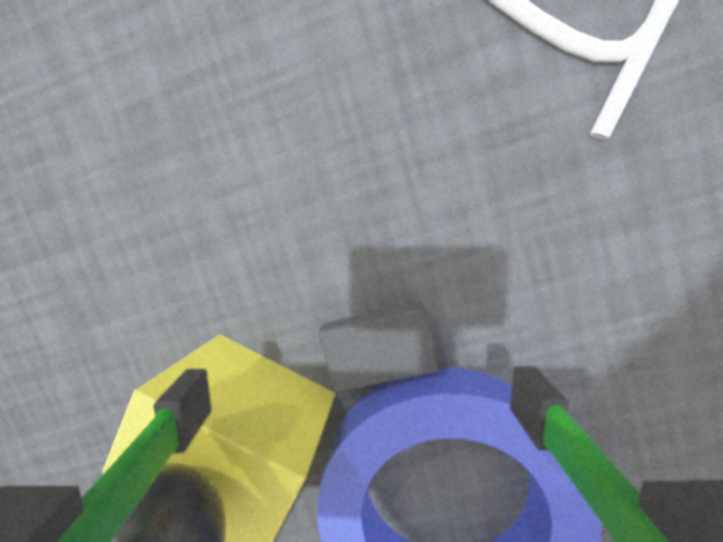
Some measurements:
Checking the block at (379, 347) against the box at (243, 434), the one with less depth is the box.
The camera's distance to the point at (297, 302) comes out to 160 mm.
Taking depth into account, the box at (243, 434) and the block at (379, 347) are 59 mm apart.
